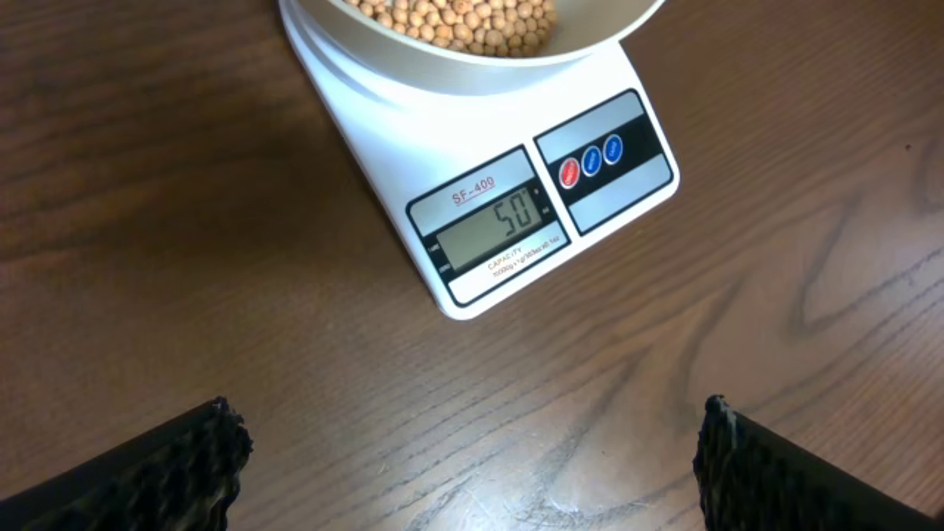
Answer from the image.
Operator: To get the tool pointing straight at the scale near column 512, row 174, which way do I go and by how much?
Robot: 1.8 cm right; 1.0 cm up
Operator: Am I to the right of the display, meaning I should slide left?
[a] No
[b] Yes
Robot: [a] No
Operator: Along the gripper's pointing direction, would the display lie beyond a 30 cm advance?
[a] No
[b] Yes
Robot: [a] No
Operator: how far forward along the tool axis is the scale relative to the finger tips
[a] 15.7 cm
[b] 30.8 cm
[c] 8.0 cm
[d] 60.4 cm
Robot: [a] 15.7 cm
